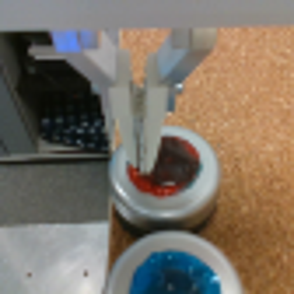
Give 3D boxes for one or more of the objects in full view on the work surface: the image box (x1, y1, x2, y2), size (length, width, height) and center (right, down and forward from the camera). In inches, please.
silver container with red: [108, 126, 220, 231]; [2.6, 2.2, 1.5]; [0.5, 1.1, 9.1] in

